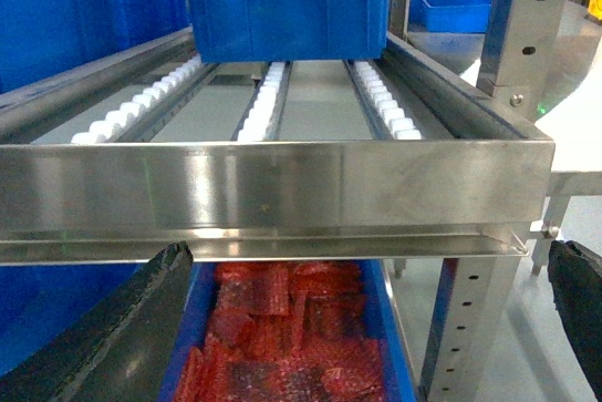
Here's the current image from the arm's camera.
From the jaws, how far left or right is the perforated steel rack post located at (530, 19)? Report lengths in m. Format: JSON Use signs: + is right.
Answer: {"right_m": 0.165}
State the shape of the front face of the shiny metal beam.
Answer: It is a long, horizontal rectangle.
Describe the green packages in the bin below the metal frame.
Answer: They're red, not green.
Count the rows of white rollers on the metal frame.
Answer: Three rows
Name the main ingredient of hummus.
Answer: Chickpeas
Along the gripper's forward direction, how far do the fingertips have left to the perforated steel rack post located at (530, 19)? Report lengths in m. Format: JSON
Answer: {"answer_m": 0.330}
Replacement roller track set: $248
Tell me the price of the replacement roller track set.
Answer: The replacement roller track set costs $248.
